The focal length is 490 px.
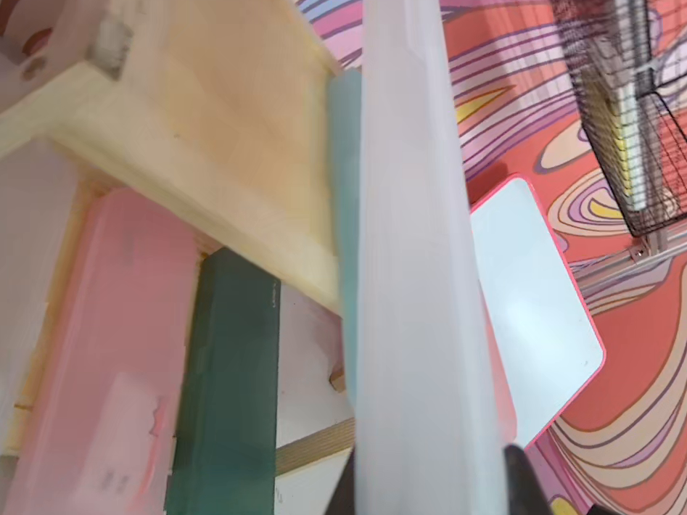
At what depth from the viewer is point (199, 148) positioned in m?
0.170

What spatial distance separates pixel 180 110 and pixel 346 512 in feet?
0.432

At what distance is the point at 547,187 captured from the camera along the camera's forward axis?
65.0 cm

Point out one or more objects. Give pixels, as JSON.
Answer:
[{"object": "clear case", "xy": [413, 220]}]

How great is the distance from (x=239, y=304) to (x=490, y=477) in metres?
0.376

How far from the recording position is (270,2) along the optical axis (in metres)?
0.270

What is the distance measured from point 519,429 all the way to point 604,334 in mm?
246

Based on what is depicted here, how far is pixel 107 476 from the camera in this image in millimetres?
311

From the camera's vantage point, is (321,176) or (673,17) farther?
(673,17)

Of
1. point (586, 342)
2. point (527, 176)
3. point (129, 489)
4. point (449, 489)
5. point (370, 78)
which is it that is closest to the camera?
point (449, 489)

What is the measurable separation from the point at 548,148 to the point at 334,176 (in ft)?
1.436

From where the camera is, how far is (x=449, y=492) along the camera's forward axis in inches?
2.81

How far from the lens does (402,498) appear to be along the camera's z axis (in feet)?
0.240

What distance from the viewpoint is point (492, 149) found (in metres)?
0.580

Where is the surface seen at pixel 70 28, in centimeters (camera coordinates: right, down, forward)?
(-6.6, -5.4, 13.4)

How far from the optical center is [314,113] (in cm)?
26.8

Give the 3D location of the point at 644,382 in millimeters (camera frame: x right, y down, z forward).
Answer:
(485, 191, 725)

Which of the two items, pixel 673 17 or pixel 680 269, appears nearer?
pixel 673 17
